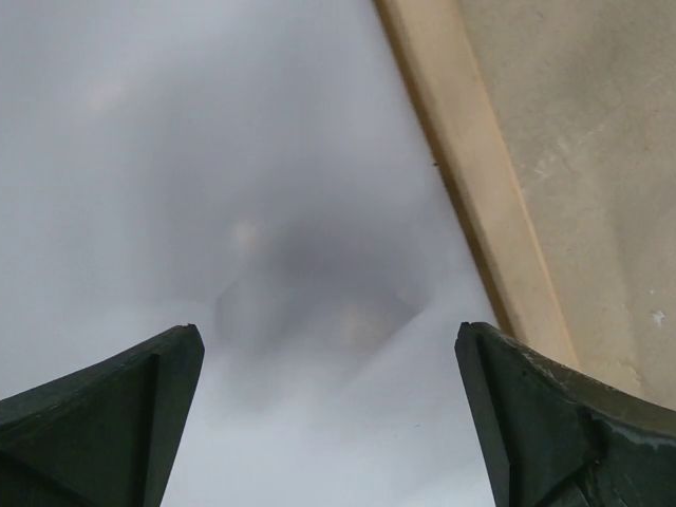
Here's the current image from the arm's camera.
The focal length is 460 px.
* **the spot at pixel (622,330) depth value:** 184mm
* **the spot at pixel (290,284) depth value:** 169mm
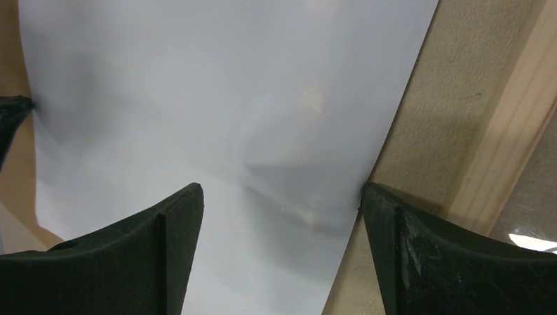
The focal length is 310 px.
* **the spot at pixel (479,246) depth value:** 72mm
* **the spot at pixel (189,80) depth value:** 183mm
